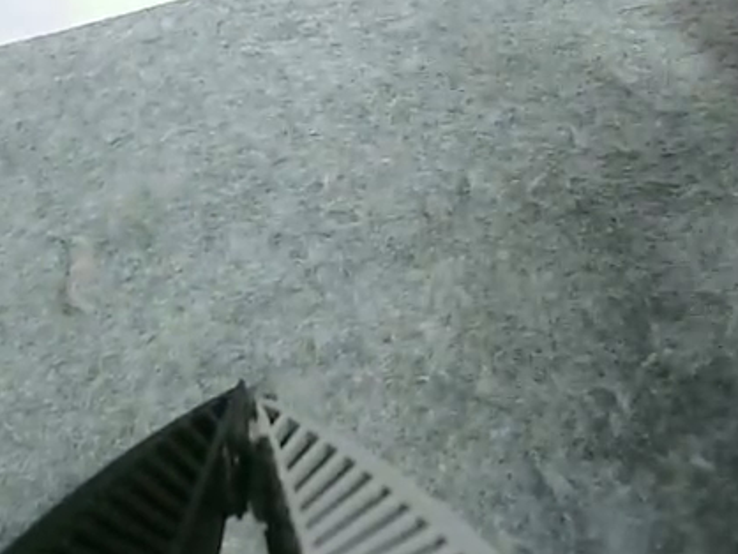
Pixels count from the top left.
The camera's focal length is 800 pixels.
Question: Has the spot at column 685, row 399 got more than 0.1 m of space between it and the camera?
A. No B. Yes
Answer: B

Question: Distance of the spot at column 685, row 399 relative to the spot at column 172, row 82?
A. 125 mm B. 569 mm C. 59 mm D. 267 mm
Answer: D

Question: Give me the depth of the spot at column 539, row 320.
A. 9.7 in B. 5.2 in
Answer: A

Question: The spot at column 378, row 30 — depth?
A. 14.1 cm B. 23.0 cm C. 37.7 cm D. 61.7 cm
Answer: C

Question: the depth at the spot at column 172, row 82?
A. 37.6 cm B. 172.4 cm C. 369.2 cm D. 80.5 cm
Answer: A

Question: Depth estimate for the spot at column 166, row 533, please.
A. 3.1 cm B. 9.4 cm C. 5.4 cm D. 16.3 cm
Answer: B

